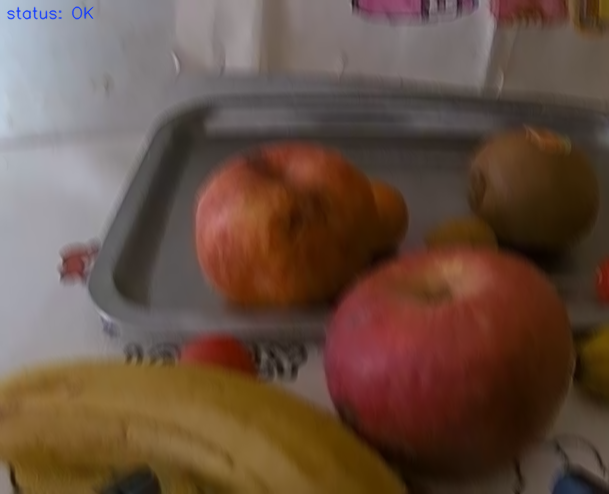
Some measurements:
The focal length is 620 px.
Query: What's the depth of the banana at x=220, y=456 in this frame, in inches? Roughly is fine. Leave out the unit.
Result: 6
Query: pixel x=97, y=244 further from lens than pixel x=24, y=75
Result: no
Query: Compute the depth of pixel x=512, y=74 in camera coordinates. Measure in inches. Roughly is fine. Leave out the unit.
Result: 14
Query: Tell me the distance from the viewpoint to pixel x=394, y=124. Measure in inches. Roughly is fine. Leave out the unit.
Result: 14
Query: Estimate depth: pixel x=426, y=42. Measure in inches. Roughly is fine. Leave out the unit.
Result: 14
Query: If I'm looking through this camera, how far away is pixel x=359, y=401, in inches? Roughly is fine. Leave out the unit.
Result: 6
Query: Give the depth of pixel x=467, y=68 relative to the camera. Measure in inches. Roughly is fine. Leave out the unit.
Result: 14
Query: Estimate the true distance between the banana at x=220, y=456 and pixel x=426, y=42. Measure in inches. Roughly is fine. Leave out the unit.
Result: 11
